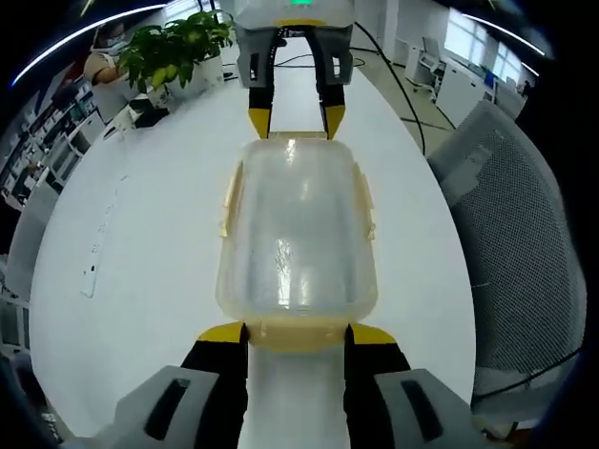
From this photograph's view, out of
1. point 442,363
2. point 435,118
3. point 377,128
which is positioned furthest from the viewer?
point 435,118

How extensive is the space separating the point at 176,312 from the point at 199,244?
88mm

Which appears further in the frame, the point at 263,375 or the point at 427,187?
the point at 427,187

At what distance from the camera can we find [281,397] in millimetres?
140

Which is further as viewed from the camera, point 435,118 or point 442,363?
point 435,118

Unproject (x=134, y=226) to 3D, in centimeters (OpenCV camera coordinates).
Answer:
(-26.6, 0.1, 24.5)

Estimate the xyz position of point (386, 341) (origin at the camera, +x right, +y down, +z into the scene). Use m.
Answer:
(0.043, 0.057, 0.080)

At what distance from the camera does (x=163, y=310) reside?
18.3 centimetres

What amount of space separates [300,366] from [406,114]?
8.083 ft

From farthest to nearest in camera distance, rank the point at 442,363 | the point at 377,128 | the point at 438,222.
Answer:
the point at 377,128 > the point at 438,222 > the point at 442,363

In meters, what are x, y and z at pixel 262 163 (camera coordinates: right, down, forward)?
(-0.029, -0.049, 0.154)

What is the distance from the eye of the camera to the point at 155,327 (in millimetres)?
172

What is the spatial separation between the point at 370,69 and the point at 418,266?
12.889 feet

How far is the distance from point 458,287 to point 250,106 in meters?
0.31

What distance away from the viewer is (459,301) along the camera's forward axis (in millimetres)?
176

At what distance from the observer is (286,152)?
156mm

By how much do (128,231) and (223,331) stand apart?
0.940ft

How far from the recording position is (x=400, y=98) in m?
2.02

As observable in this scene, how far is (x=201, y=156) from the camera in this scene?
310 millimetres

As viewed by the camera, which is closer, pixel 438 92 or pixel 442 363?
pixel 442 363

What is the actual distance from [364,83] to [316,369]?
25.95 inches

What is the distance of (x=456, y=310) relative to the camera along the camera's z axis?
17.1cm

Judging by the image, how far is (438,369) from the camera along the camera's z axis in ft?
0.46
